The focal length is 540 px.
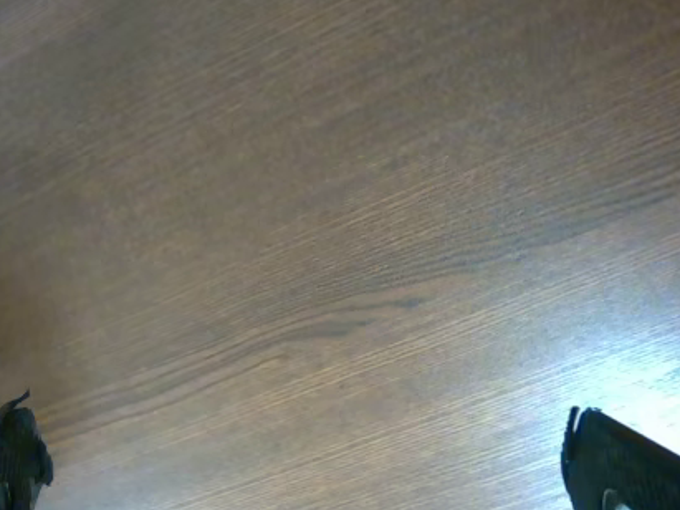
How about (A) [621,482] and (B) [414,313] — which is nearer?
(A) [621,482]

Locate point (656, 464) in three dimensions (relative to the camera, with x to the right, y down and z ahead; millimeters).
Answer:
(43, 28, 76)

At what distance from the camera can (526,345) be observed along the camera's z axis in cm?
35.6

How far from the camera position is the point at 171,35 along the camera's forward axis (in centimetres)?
36.1

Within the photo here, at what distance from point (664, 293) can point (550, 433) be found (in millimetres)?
114

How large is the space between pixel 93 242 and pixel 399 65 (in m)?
0.246

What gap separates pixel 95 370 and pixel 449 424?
25.3 cm

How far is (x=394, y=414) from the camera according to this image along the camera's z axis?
367mm

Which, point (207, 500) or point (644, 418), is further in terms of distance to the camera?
point (207, 500)

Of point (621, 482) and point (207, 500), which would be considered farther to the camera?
point (207, 500)

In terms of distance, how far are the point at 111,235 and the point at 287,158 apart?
138 millimetres

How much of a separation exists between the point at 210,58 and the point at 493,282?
24.2cm

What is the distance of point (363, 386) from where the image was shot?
0.367 m

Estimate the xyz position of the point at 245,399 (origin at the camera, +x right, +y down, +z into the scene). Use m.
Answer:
(-0.066, 0.101, 0.375)

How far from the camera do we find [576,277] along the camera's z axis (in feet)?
1.151

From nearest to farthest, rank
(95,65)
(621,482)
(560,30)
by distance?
(621,482)
(560,30)
(95,65)

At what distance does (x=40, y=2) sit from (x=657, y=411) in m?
0.503

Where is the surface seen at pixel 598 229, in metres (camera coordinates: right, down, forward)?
(0.162, -0.016, 0.348)

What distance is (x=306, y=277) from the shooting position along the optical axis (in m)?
0.365

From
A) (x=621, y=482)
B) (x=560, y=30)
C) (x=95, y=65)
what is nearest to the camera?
(x=621, y=482)

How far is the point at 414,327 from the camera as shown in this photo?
36.1 centimetres

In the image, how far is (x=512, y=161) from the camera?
349 mm

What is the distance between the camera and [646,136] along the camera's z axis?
13.44 inches
